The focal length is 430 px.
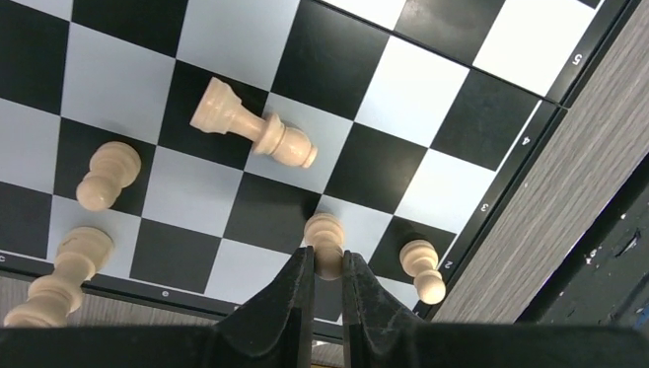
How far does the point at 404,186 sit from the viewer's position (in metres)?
0.171

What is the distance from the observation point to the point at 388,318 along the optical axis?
84 mm

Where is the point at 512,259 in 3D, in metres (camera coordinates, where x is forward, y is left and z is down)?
(0.215, -0.097, 0.039)

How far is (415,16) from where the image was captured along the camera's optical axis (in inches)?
5.57

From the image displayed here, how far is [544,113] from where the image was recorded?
0.162 meters

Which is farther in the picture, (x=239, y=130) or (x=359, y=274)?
(x=239, y=130)

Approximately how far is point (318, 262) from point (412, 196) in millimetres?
52

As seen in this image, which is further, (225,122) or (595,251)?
(595,251)

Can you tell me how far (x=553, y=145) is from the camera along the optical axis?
0.187 meters

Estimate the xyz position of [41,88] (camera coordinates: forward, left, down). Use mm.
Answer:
(141, 92, -31)

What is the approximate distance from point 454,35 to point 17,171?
6.30 inches

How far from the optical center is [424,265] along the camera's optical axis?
17.4cm

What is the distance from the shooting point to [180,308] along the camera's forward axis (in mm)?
189

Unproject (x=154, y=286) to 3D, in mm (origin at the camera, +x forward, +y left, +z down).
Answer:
(183, 73, 44)

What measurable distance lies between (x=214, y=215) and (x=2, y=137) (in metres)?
0.075

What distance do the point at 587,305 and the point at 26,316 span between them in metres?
0.264

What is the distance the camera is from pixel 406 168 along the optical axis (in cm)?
16.7

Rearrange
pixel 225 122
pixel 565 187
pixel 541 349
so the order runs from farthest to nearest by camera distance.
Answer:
pixel 565 187 > pixel 225 122 > pixel 541 349

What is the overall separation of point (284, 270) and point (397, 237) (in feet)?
0.251

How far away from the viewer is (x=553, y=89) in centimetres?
15.7

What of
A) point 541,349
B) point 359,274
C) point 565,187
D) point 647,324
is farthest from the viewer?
point 647,324

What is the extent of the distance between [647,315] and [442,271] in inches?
5.76

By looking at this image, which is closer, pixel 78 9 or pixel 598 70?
pixel 78 9
